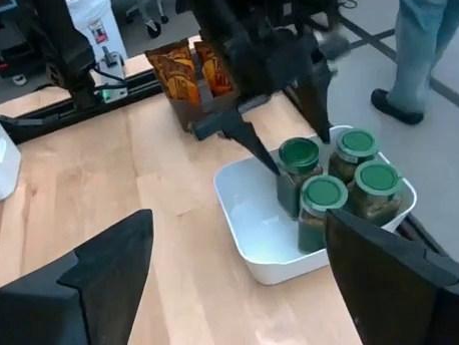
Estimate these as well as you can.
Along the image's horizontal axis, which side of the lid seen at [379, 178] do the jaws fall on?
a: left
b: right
a
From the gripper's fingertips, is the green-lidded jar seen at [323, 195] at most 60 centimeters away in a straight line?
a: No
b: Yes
b
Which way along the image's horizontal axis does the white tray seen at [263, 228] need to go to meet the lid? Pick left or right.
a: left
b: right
b
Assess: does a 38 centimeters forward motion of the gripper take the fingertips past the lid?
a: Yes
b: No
a
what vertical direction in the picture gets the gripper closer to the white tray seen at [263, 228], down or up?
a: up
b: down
b
